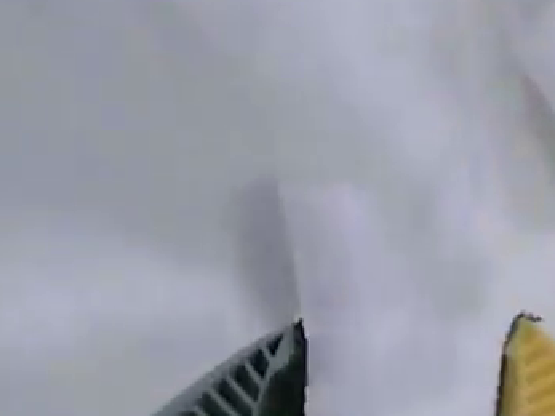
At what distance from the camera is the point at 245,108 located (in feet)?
0.446

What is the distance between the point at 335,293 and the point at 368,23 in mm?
52

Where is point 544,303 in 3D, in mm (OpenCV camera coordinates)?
(54, 19, 142)

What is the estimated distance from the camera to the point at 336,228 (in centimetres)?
14.0

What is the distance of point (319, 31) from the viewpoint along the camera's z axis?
0.132 meters

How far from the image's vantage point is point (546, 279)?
141 mm

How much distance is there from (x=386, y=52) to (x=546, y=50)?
30mm

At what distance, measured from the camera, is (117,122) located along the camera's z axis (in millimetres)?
138

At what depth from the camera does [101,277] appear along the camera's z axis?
0.144 m

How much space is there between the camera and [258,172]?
0.454 ft

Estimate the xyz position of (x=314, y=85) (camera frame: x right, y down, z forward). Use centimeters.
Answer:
(0.7, -2.3, 13.4)

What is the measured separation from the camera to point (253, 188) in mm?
139

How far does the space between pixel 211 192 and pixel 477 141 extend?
0.052 metres

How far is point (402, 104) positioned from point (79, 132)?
60mm

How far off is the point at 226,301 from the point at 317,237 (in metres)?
0.022

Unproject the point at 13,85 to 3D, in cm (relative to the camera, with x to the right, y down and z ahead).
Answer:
(-4.7, -2.2, 13.7)

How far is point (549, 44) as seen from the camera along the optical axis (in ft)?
0.429
